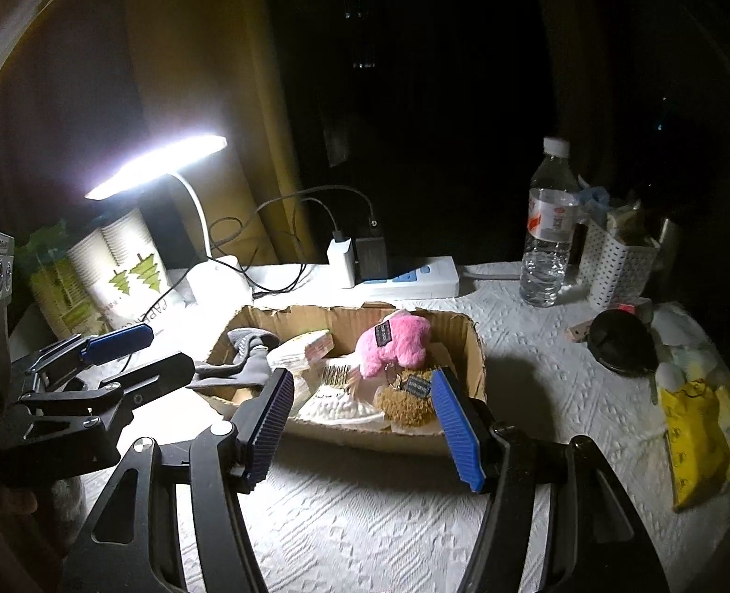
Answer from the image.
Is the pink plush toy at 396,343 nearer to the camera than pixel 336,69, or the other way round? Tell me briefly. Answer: The pink plush toy at 396,343 is nearer the lens.
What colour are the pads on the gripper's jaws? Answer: The gripper's pads are blue.
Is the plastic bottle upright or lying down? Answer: Upright
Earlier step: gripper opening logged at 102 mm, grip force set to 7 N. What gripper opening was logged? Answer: 102 mm
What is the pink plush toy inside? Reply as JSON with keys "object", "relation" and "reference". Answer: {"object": "pink plush toy", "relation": "in", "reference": "cardboard box"}
